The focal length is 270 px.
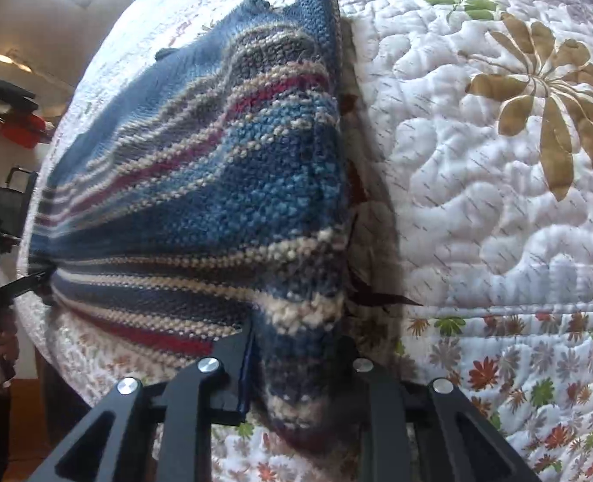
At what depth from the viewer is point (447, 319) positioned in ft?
0.301

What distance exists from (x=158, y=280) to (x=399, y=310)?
0.126m

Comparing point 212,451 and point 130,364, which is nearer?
point 212,451

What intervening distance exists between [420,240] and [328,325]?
0.053 meters

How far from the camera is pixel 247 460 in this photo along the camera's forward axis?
0.112 metres

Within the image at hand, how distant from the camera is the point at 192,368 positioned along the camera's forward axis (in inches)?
2.79

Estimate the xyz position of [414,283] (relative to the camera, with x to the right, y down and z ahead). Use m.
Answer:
(0.048, 0.017, 0.100)

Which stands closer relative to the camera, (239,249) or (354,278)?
(239,249)

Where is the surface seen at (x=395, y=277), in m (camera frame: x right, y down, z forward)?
(0.041, 0.015, 0.104)

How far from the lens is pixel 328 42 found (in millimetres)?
105

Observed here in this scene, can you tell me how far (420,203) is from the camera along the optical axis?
101 mm

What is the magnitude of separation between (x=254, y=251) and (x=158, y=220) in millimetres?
75

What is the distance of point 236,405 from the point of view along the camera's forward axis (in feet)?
0.202

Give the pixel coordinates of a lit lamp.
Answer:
[14,59]

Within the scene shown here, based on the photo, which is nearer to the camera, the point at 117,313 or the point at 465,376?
the point at 465,376

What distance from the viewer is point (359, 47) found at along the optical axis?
125 millimetres

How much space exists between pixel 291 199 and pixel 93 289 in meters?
0.189

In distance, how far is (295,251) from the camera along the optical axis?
7.9 centimetres
